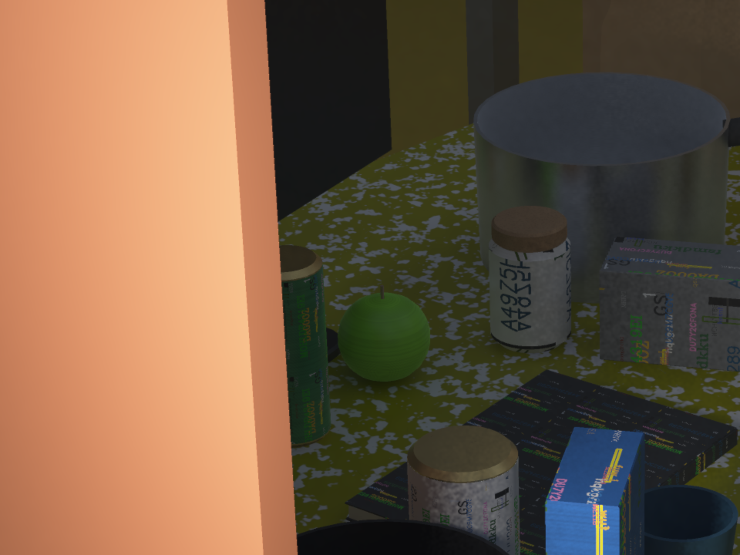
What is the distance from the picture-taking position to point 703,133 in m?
2.113

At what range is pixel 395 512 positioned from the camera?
5.635ft

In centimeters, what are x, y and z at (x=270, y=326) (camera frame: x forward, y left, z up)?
(116.3, 4.4, -2.2)

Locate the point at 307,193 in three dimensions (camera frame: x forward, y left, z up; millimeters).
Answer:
(2026, 48, 64)

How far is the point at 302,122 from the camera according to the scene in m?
2.000

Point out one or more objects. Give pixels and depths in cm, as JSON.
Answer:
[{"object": "pot", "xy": [606, 136], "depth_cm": 216.9}]

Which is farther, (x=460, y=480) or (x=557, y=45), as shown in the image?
(x=557, y=45)

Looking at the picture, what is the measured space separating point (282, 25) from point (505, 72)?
1.608 metres

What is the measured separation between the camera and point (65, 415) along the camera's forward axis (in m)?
1.296

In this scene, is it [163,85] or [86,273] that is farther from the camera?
[86,273]

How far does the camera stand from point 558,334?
6.374ft

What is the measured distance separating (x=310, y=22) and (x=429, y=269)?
0.766ft

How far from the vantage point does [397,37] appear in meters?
4.419

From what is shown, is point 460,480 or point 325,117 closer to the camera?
point 460,480

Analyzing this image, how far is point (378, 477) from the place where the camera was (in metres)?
1.787

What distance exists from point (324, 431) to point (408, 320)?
11.0 centimetres

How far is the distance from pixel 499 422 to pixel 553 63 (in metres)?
2.499

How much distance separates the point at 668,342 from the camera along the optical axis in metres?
1.913
